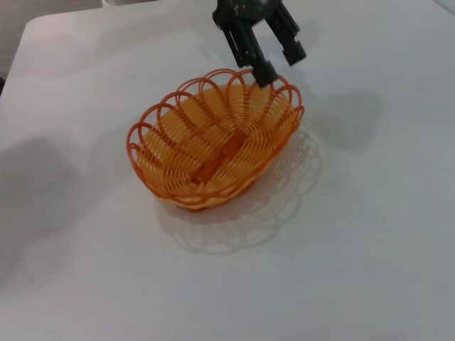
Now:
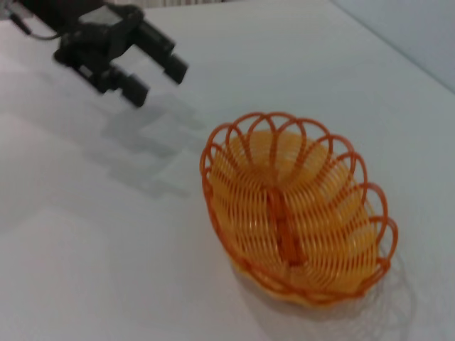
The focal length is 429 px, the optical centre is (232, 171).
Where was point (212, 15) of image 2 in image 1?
out of view
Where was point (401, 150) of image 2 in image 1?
out of view
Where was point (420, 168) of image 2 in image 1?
out of view
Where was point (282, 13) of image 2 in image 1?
out of view
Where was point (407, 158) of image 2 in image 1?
out of view
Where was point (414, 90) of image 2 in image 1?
out of view
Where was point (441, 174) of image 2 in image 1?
out of view
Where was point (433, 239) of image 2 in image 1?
out of view
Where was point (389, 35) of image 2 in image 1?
out of view
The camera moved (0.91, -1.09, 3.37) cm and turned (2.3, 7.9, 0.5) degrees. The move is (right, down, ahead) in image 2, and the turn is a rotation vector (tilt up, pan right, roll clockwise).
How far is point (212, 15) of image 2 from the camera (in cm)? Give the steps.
Same point in image 1: out of view, so can't triangulate
Depth by eye: about 64.9 cm
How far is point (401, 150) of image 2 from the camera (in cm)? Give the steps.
Same point in image 1: out of view, so can't triangulate
Depth by eye: about 41.3 cm
